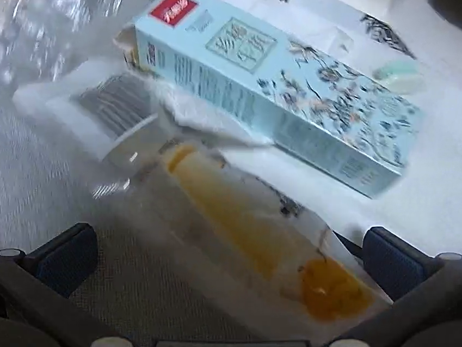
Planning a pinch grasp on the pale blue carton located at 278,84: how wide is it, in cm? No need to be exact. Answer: My estimate is 5 centimeters.
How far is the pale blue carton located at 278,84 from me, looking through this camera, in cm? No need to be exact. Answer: Roughly 17 centimeters from the viewpoint.
